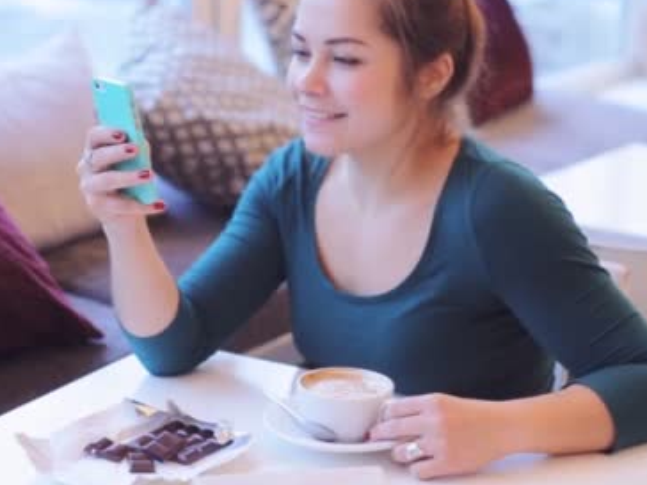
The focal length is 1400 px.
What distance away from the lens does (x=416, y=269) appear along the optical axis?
1541 mm

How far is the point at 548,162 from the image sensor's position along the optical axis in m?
3.42

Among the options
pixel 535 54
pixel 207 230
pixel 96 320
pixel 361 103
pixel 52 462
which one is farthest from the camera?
pixel 535 54

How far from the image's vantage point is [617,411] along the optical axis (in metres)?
1.35

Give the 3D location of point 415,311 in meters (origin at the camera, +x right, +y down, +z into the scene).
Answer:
(0.10, 0.08, 1.54)

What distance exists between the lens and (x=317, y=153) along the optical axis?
1563mm

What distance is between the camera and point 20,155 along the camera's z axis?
2359 millimetres

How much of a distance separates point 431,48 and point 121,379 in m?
0.52

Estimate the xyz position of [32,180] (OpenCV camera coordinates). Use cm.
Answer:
(-50, -11, 237)

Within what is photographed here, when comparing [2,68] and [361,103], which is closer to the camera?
[361,103]

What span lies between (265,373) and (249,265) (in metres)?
0.20

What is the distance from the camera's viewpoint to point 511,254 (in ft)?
4.85

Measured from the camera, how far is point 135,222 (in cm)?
147

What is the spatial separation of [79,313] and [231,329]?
50cm

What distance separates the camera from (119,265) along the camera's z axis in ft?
4.94

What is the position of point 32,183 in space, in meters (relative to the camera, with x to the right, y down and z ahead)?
(-0.50, -0.10, 2.37)

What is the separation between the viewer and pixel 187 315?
1.51 metres

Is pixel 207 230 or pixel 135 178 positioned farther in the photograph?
pixel 207 230

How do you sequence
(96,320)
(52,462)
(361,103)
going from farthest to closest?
(96,320) → (361,103) → (52,462)

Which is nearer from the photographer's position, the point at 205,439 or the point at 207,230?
the point at 205,439

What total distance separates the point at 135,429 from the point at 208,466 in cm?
10

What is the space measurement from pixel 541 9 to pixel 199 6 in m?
1.82

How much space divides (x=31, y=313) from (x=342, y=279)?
1.86 feet
